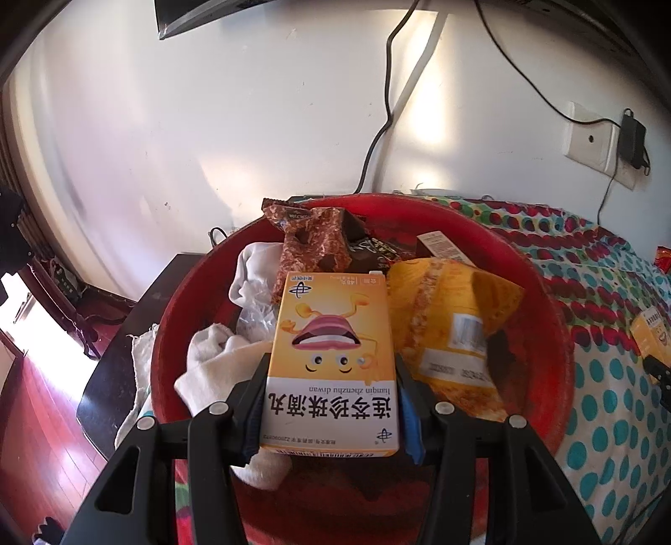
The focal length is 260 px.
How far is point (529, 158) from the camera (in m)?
0.233
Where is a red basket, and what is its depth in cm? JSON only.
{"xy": [313, 507], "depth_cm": 11.1}
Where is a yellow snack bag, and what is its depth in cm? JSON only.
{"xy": [446, 305], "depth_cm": 12.7}
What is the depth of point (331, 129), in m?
0.299
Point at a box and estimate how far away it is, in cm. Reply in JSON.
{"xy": [329, 402], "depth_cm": 8.6}
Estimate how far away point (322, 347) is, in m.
0.101
